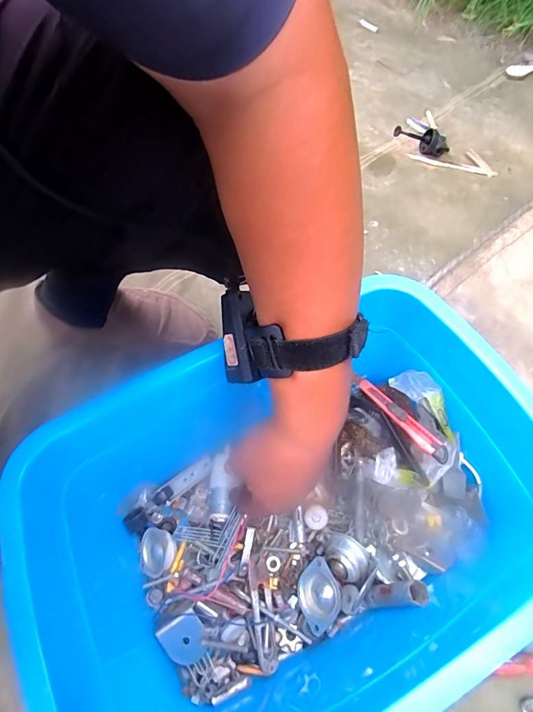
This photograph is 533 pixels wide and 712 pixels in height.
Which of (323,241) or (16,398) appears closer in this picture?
(323,241)

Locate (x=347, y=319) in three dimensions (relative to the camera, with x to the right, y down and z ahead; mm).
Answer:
(51, -23, 258)

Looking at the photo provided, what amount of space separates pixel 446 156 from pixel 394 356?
0.535 meters

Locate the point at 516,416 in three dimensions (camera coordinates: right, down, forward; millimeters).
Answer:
(200, 49, 327)

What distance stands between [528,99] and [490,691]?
0.995 m

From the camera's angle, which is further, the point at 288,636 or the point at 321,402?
the point at 288,636

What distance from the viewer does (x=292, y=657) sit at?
0.402m

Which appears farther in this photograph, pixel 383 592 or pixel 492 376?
pixel 383 592

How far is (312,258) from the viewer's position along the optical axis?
22.4 cm

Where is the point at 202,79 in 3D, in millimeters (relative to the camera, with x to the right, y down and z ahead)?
(-28, -123, 182)

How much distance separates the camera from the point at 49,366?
0.574 m

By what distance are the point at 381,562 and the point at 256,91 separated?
0.417 metres

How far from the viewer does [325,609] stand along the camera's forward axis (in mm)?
403

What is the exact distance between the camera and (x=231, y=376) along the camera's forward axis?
320mm

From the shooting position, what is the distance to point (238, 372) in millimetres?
315

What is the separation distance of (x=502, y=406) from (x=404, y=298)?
0.122 m

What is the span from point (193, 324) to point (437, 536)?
39.7cm

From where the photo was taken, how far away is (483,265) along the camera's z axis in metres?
0.642

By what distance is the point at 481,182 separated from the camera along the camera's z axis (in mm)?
729

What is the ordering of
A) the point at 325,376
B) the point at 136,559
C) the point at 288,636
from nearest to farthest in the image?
the point at 325,376 → the point at 288,636 → the point at 136,559

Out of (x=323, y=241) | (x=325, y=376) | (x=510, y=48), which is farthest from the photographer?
(x=510, y=48)

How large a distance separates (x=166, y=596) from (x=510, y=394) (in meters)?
0.380

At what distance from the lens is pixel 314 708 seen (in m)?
0.375
